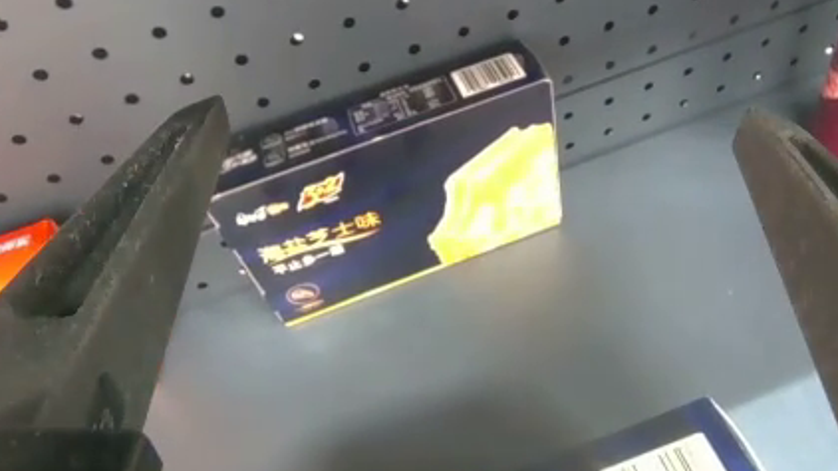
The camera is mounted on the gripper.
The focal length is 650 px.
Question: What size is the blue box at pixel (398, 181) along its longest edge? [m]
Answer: It's about 0.167 m long.

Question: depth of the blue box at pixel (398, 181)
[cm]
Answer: 31.8 cm.

